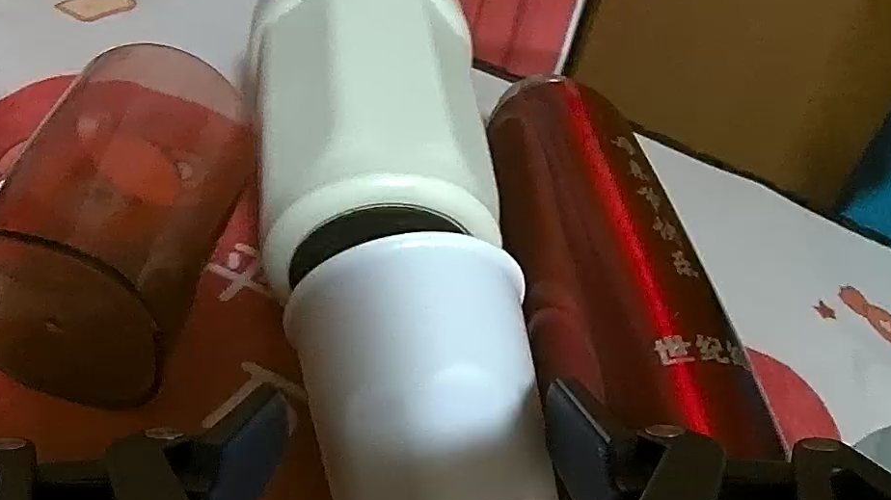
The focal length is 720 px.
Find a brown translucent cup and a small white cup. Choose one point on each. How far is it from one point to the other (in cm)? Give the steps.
Brown translucent cup: pixel (73, 276), depth: about 15.3 cm
Small white cup: pixel (405, 332), depth: about 16.1 cm
Gap in the image plane: about 7.8 cm
Depth gap = 16.1 - 15.3 = 0.8 cm
Total distance = sqrt(gap in the image plane^2 + depth gap^2) = sqrt(7.8^2 + 0.8^2) = 7.8 cm
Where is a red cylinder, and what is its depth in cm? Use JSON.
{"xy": [625, 315], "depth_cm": 18.7}
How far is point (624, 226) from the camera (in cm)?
21.7
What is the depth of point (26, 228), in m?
0.150
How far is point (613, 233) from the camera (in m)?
0.214
